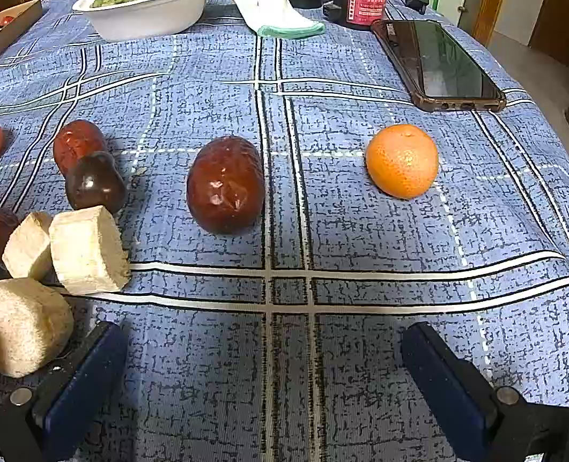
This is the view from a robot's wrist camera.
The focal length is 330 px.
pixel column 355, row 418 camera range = 0.096 meters
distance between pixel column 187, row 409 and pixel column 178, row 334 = 0.028 meters
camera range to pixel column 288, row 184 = 0.156 meters
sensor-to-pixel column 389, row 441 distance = 0.091 meters
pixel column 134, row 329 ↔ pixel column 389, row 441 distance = 0.100 meters
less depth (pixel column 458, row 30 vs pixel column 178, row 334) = pixel column 178, row 334
